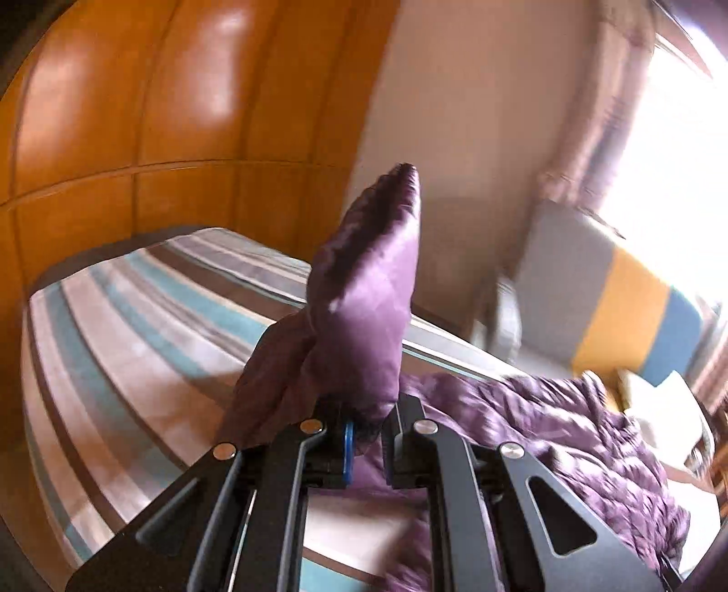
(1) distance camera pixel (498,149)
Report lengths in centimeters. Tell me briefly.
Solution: Estimated at 95.5 cm.
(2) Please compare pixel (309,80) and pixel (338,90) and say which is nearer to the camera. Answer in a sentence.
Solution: Pixel (309,80) is in front.
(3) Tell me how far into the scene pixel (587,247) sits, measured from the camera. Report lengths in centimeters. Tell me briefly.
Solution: 71.2 cm from the camera.
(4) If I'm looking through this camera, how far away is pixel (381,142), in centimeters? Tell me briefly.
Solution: 119.9 cm or so.
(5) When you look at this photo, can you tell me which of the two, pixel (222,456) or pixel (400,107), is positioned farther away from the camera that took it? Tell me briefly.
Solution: Looks like pixel (400,107).
